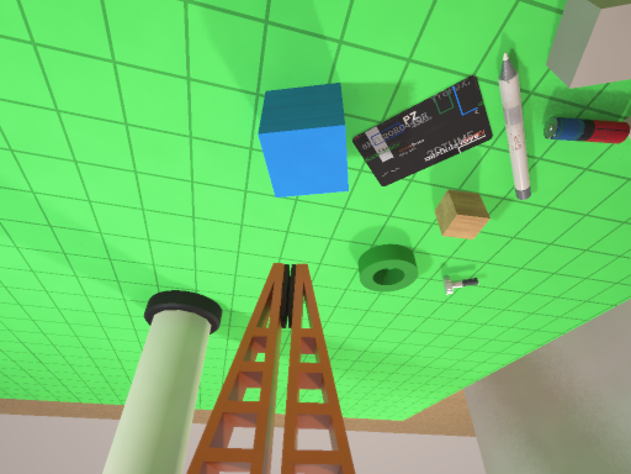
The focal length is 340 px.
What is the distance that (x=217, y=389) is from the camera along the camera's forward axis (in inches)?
27.14

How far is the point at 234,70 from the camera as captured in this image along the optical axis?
0.21 m

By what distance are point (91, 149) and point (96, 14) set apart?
9.8cm

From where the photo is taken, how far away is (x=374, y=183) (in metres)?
0.28

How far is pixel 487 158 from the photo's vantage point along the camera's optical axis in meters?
0.26

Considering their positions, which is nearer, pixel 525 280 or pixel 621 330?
pixel 525 280

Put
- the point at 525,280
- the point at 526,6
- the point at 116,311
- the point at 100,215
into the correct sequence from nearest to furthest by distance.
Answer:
the point at 526,6, the point at 100,215, the point at 525,280, the point at 116,311

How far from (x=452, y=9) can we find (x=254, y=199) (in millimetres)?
187

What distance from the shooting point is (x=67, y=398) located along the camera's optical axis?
73.1 cm

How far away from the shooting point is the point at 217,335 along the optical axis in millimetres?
494

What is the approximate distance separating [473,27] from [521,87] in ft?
0.18

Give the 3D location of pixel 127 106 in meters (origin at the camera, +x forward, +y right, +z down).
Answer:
(0.225, -0.123, -0.085)

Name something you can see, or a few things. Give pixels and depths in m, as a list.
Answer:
- pen [514,127]: 0.227 m
- block [305,140]: 0.190 m
- bolt [457,283]: 0.371 m
- battery [586,130]: 0.225 m
- card [427,132]: 0.240 m

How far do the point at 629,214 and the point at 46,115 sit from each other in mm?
470

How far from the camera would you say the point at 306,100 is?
20.4cm

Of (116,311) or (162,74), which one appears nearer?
(162,74)

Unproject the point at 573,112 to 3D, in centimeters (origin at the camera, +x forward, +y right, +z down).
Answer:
(23.0, 17.3, -8.3)

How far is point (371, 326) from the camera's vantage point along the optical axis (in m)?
0.47
